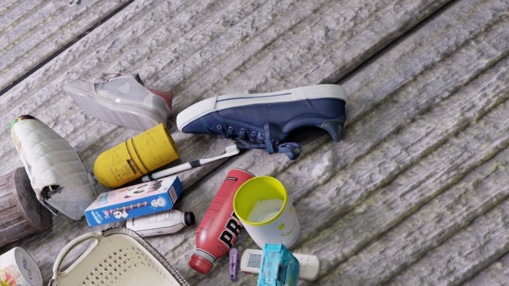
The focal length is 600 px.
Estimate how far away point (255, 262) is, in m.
0.916
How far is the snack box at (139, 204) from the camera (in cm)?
103.2
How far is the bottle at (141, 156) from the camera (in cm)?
108.0
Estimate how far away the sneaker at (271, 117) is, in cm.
101.1
